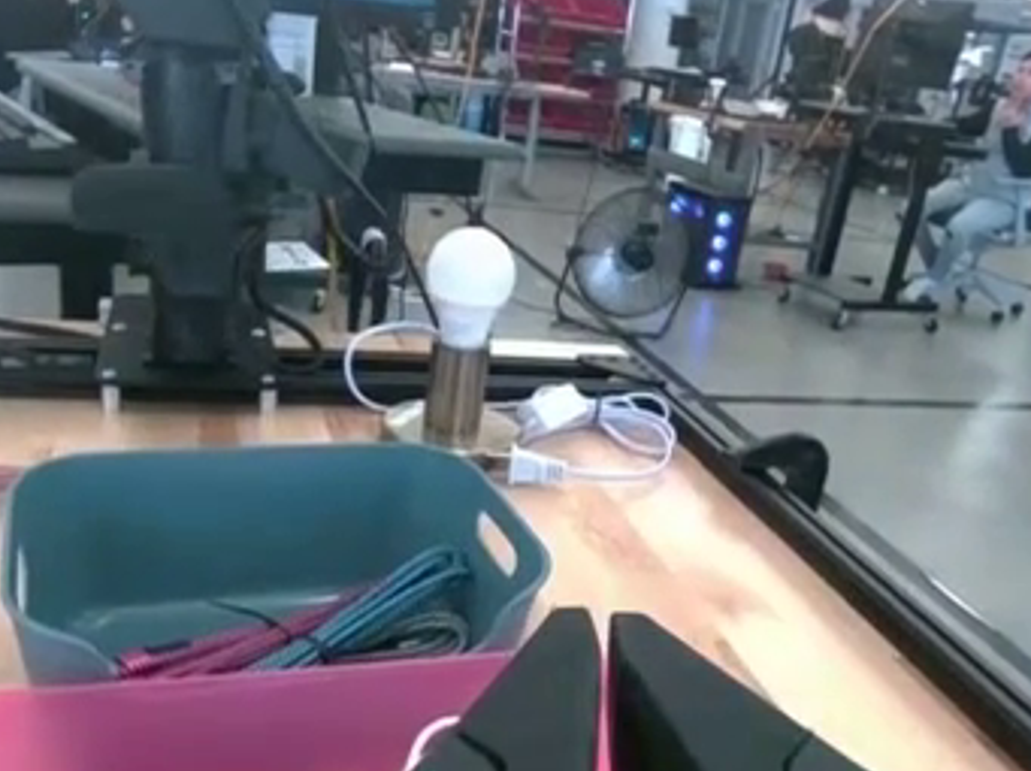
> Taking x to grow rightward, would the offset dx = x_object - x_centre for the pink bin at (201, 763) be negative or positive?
Negative
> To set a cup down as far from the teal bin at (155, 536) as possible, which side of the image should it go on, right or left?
Right
